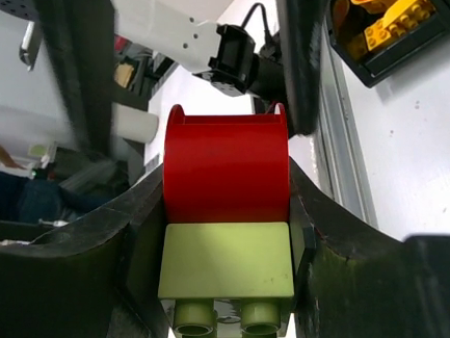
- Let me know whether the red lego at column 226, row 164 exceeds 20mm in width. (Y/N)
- Y
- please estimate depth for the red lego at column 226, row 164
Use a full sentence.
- The red lego at column 226, row 164 sits 105mm from the camera.
